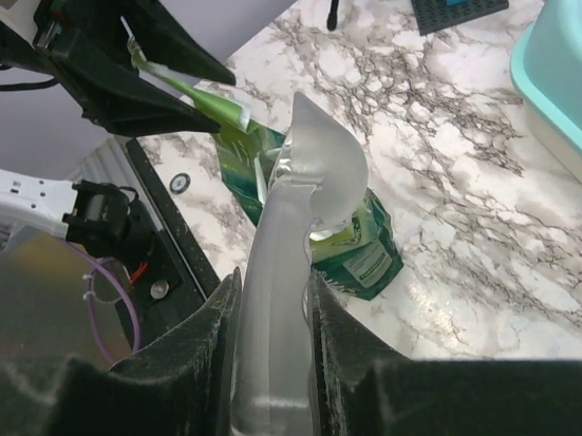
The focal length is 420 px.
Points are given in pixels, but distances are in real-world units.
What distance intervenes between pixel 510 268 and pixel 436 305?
0.089 meters

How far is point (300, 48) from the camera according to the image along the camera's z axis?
73.9 centimetres

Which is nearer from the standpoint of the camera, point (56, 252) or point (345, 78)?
point (345, 78)

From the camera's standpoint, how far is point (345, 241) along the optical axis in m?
0.351

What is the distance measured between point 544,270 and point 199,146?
1.799 ft

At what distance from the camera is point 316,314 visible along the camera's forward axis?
106mm

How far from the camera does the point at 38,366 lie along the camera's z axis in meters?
0.034

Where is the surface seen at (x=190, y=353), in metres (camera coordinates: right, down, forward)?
(-0.019, 0.026, 0.079)

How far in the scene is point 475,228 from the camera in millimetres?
481

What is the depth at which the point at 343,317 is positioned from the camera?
0.328 feet

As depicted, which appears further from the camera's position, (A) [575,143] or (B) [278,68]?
(B) [278,68]

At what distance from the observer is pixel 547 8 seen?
0.391m

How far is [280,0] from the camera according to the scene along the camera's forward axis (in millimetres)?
817

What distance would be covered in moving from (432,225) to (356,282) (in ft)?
0.416

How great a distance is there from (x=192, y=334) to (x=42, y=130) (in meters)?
0.807

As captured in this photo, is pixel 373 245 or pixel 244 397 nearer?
pixel 244 397

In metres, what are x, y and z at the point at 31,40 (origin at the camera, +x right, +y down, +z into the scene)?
(-0.153, -0.104, 0.245)
